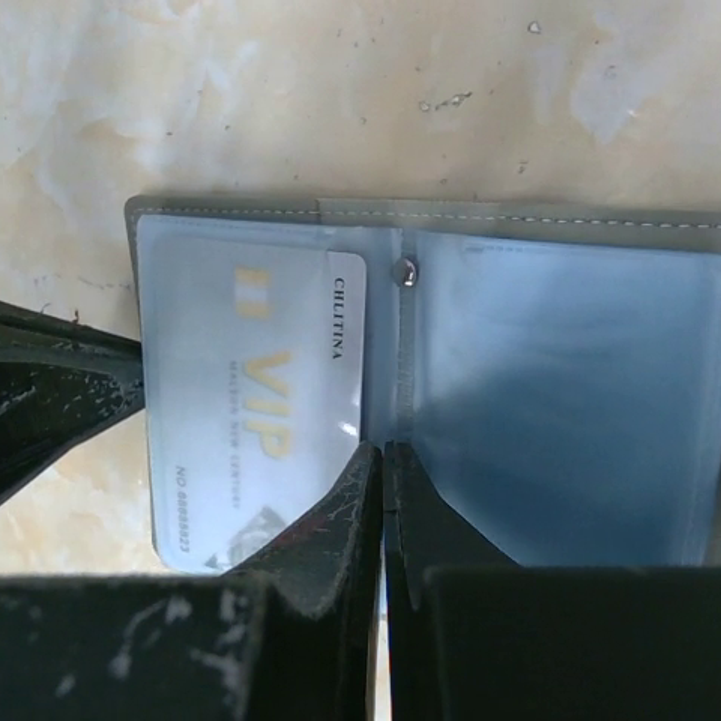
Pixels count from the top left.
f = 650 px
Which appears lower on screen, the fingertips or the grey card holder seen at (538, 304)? The fingertips
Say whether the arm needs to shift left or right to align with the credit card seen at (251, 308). Left
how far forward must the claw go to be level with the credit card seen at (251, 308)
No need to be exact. About 3 centimeters
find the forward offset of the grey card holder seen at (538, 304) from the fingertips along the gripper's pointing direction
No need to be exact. About 1 centimeter
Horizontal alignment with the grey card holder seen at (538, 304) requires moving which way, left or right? Right
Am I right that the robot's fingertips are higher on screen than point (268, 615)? Yes
